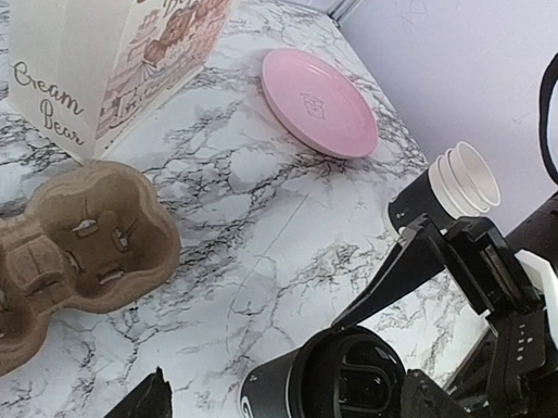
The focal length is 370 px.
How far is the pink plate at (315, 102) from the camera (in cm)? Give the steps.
Actual span: about 19.7 cm
Edge pixels: (265, 60), (373, 151)
Apparent span = sqrt((373 - 265)^2 + (151 - 60)^2) = 141 px
Distance = focal length * actual span / apparent span = 370 * 19.7 / 141 = 51.7 cm
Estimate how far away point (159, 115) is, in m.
0.360
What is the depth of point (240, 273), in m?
0.327
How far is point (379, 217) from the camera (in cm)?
47.8
